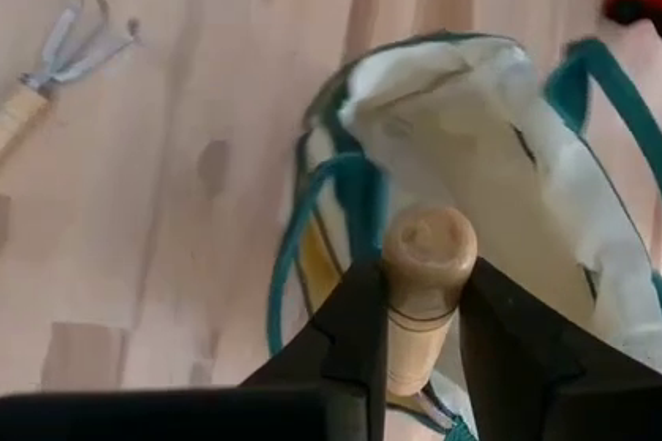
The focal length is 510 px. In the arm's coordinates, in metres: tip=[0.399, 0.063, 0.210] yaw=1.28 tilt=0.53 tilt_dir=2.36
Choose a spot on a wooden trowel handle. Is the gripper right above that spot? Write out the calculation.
Wooden trowel handle: at (421, 283)
Going straight down, the gripper lands at: (302, 254)
Offset right in the picture ≈ -0.008 m, ignoring height (the point only appears right of the landing spot because of the viewpoint)
Offset up in the picture ≈ 0.000 m
Picture right, in the arm's axes = (cos(yaw), sin(yaw)) = (cos(1.28), sin(1.28)) = (0.287, 0.958)
Picture up, in the arm's axes = (-sin(yaw), cos(yaw)) = (-0.958, 0.287)
Move = offset right · picture right + offset up · picture up = -0.008 · (0.287, 0.958) + 0.000 · (-0.958, 0.287) = (-0.002, -0.008) m
Target = tip + move = (0.399, 0.063) + (-0.002, -0.008) = (0.397, 0.055) m
Length of the move = √((-0.002)² + (-0.008)²) = 0.008 m
Lined up (within 0.02 m)? 0.008 < 0.02, so yes
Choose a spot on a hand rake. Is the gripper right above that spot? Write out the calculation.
Hand rake: at (10, 120)
Going straight down, the gripper lands at: (302, 254)
Offset right in the picture ≈ -0.156 m
Offset up in the picture ≈ 0.069 m
Picture right, in the arm's axes = (cos(yaw), sin(yaw)) = (cos(1.28), sin(1.28)) = (0.287, 0.958)
Picture up, in the arm's axes = (-sin(yaw), cos(yaw)) = (-0.958, 0.287)
Move = offset right · picture right + offset up · picture up = -0.156 · (0.287, 0.958) + 0.069 · (-0.958, 0.287) = (-0.111, -0.130) m
Target = tip + move = (0.399, 0.063) + (-0.111, -0.130) = (0.288, -0.067) m
Length of the move = √((-0.111)² + (-0.130)²) = 0.171 m
Lined up (within 0.02 m)? 0.171 ≥ 0.02, so no
